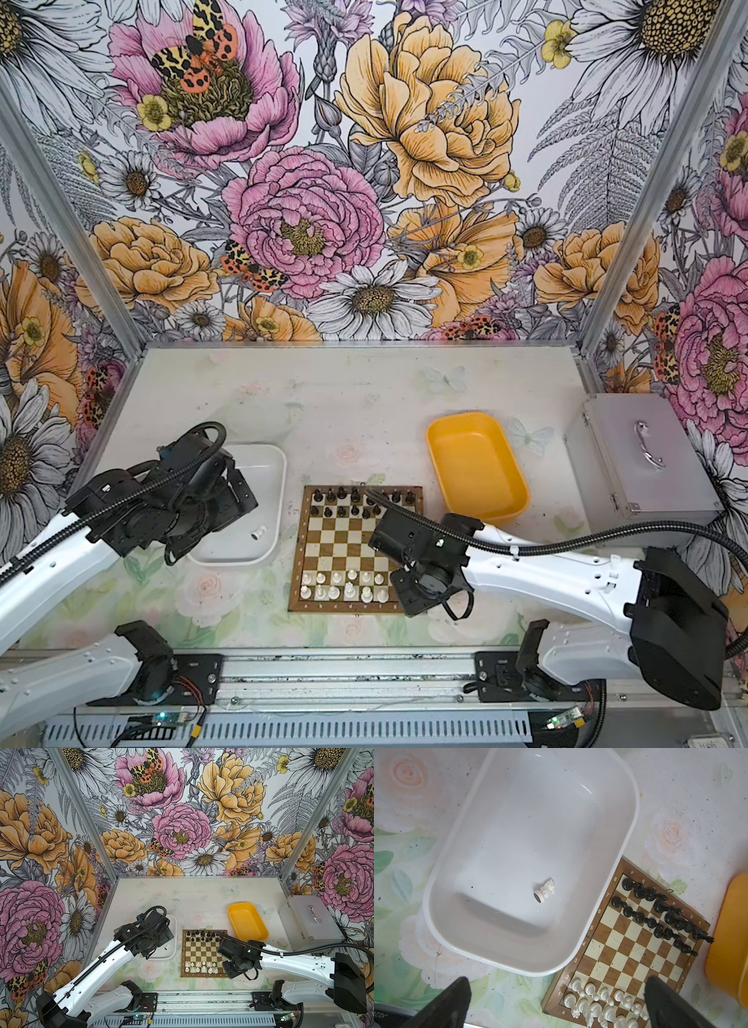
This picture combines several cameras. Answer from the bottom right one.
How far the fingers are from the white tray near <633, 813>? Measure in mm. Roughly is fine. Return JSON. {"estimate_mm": 197}
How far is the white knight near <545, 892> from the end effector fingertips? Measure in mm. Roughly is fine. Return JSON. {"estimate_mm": 154}
